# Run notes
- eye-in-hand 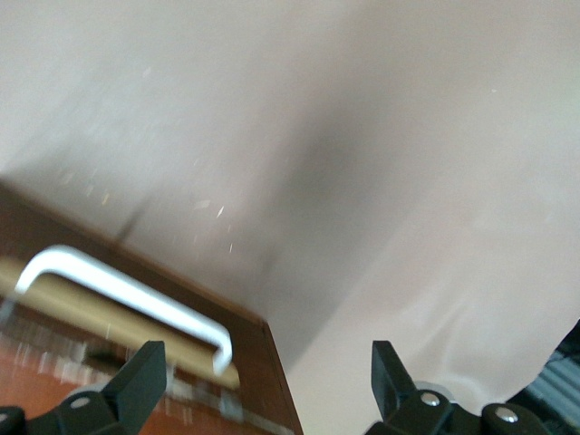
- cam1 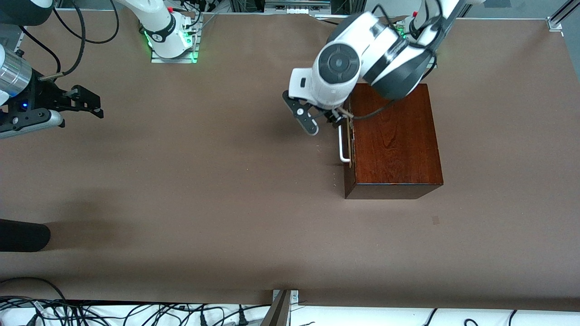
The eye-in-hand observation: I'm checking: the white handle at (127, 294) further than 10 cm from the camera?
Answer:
yes
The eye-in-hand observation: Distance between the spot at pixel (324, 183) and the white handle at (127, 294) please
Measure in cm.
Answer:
about 26.8 cm
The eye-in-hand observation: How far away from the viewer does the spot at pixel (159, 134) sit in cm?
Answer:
about 38.3 cm
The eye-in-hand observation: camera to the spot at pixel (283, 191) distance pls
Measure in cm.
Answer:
about 43.4 cm
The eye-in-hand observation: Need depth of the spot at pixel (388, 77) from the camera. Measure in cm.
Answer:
about 42.5 cm
